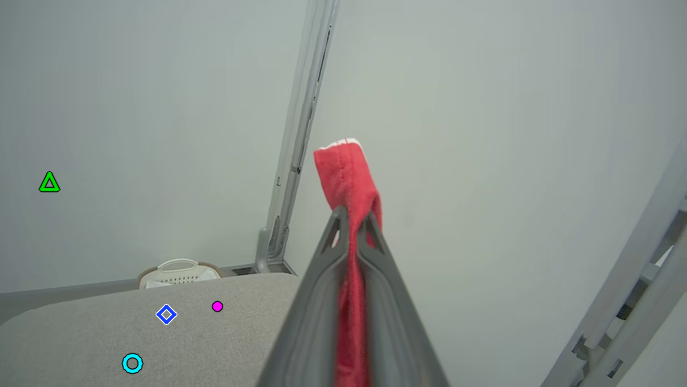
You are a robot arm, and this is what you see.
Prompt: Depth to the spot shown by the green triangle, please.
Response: 536 millimeters

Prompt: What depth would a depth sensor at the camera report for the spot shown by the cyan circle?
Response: 327 millimeters

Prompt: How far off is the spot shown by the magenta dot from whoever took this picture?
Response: 466 millimeters

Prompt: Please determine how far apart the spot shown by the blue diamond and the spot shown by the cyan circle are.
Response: 96 millimeters

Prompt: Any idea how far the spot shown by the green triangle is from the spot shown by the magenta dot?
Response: 470 millimeters

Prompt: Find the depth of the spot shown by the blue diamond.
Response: 419 millimeters

